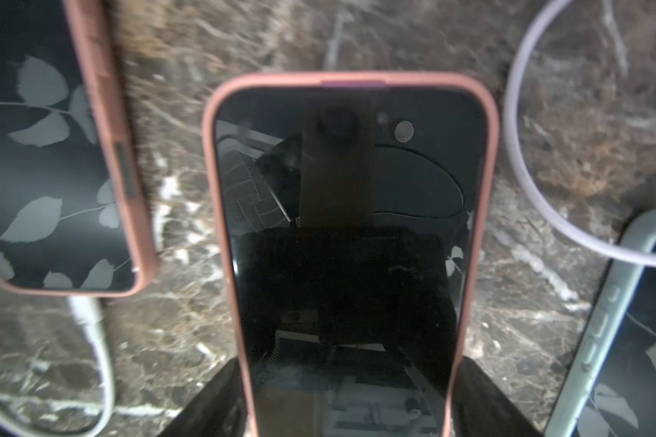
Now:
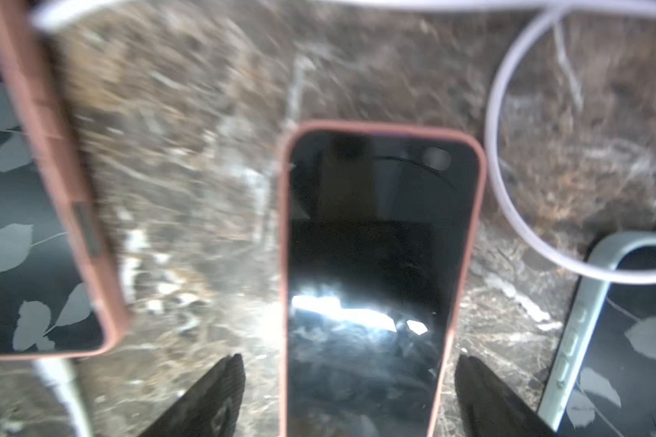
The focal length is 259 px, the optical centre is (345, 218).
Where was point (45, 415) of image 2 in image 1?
[71, 357]
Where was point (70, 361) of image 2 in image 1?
[99, 302]
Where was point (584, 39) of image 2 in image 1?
[633, 0]
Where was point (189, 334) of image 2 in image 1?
[211, 286]
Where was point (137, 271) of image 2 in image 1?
[167, 218]
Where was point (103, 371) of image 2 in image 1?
[128, 317]
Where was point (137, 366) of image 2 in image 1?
[161, 315]
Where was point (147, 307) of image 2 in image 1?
[175, 255]
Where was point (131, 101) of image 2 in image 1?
[176, 48]
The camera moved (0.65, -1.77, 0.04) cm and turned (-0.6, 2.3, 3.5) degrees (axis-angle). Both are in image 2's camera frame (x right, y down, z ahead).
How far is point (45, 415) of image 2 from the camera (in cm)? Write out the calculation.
In image 1: (71, 357)
Lens distortion: small, but non-square pixels can throw off triangulation
Depth by eye ≈ 13.3 cm
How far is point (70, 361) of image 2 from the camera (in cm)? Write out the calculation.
In image 1: (99, 302)
Lens distortion: small, but non-square pixels can throw off triangulation
Depth by eye ≈ 12.2 cm
